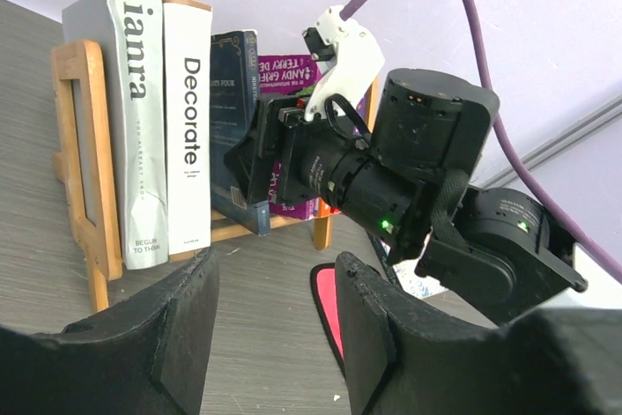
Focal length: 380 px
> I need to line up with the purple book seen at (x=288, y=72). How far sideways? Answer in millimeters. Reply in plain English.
Taken left-right from the claw, the purple book seen at (x=288, y=72) is located 11 millimeters right.
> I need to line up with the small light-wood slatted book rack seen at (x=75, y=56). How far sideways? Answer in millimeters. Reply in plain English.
Taken left-right from the claw, the small light-wood slatted book rack seen at (x=75, y=56) is located 162 millimeters left.
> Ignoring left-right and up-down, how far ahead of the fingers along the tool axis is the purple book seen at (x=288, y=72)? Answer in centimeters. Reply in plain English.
The along-axis distance from the fingertips to the purple book seen at (x=288, y=72) works out to 33.0 centimeters.
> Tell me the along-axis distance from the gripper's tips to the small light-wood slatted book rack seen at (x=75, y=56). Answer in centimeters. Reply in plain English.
The axial distance from the jaws to the small light-wood slatted book rack seen at (x=75, y=56) is 20.7 centimeters.
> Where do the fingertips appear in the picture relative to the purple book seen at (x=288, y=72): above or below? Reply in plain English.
The fingertips appear below the purple book seen at (x=288, y=72) in the picture.
